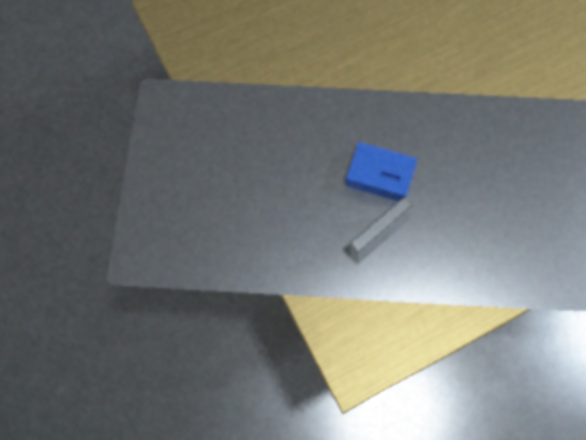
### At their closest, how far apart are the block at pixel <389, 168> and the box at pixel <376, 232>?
Approximately 1.1 centimetres

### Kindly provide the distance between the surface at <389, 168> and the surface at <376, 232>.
Approximately 8.3 centimetres

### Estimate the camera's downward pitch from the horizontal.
Approximately 72°

